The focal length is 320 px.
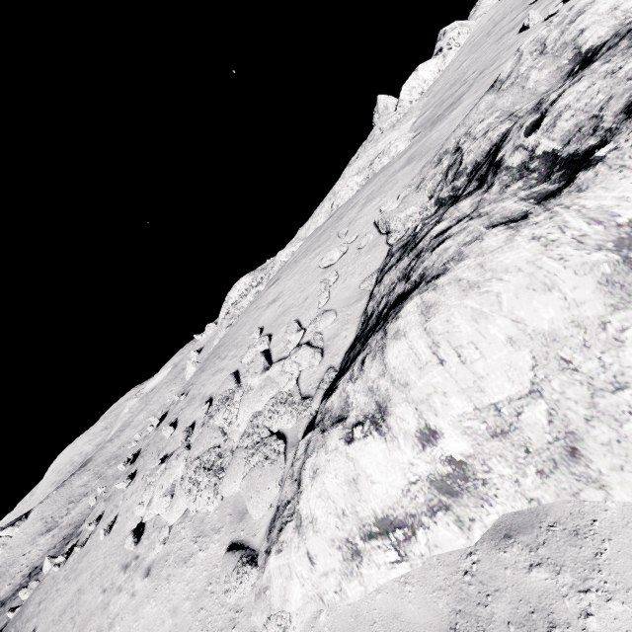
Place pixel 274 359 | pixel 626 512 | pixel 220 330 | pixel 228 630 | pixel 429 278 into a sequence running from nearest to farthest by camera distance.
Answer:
1. pixel 626 512
2. pixel 429 278
3. pixel 228 630
4. pixel 274 359
5. pixel 220 330

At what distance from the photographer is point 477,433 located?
12.1 ft

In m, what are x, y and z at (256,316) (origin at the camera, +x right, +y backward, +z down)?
(-2.82, -14.91, 0.02)

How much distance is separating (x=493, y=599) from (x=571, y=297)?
10.6ft

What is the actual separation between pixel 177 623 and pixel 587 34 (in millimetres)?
15162

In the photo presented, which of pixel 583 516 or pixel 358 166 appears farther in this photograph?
pixel 358 166

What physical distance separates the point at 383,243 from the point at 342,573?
8394mm

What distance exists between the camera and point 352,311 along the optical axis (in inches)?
344

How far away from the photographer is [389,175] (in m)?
13.9

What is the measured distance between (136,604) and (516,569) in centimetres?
783

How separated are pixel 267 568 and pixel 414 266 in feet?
17.7

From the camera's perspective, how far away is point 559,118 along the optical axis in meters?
4.74

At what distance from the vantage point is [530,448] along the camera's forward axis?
351 centimetres

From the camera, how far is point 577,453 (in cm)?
329

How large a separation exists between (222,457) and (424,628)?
18.9 ft

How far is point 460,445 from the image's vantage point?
3.78m

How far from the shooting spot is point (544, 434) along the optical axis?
3434mm

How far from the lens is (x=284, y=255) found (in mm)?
21219

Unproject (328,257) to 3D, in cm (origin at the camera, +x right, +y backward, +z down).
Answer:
(45, -1150, -214)

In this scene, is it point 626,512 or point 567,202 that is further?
point 567,202

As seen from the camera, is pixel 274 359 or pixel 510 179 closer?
pixel 510 179

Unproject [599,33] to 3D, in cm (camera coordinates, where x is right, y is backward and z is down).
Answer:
(640, -712, -638)

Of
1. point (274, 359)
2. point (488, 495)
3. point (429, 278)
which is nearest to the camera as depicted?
point (488, 495)
